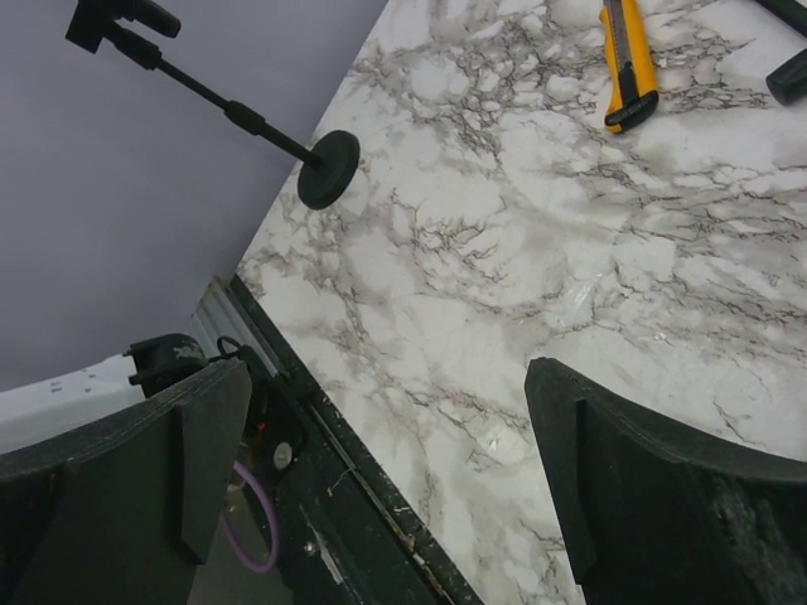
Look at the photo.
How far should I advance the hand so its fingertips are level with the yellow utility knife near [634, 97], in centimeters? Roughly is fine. roughly 27 cm
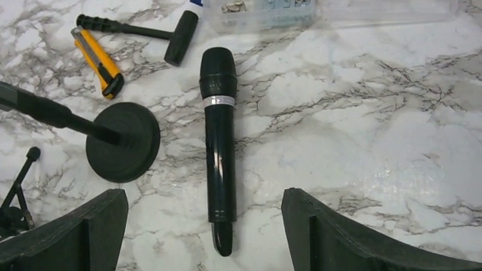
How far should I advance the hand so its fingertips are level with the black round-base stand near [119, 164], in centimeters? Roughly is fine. roughly 18 cm
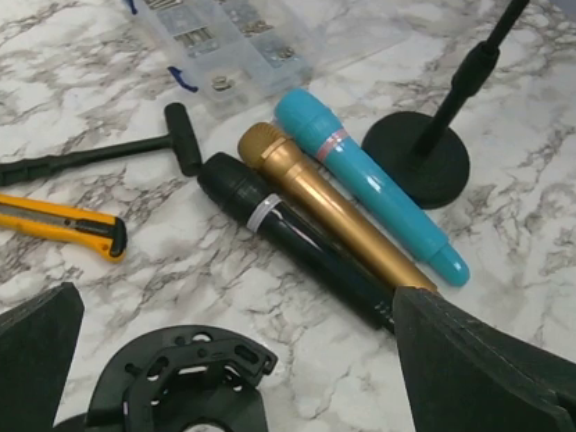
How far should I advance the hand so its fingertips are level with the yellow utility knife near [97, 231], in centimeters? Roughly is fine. roughly 20 cm
